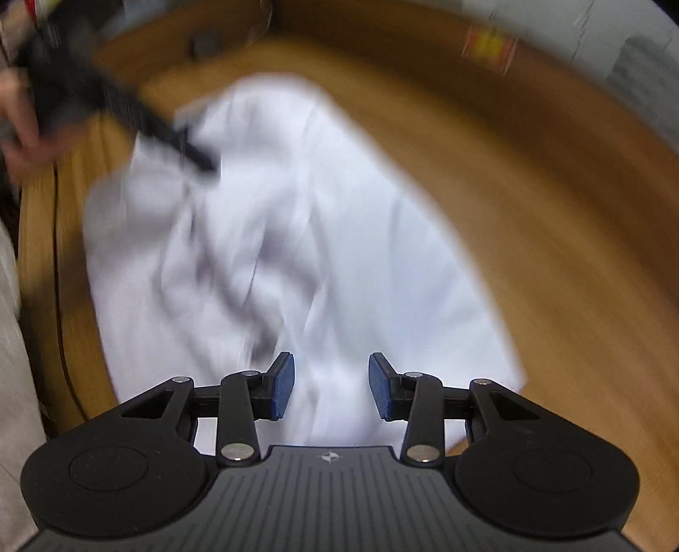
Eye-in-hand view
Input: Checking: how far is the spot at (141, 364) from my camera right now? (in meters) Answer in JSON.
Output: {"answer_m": 0.189}
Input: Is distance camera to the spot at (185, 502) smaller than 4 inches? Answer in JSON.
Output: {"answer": true}
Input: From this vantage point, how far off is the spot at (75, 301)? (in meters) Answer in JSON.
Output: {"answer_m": 0.222}
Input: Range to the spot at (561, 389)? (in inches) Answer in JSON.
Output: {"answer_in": 6.9}
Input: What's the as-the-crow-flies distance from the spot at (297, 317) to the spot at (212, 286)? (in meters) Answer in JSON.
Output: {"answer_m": 0.065}
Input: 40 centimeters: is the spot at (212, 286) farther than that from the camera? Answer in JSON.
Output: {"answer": false}
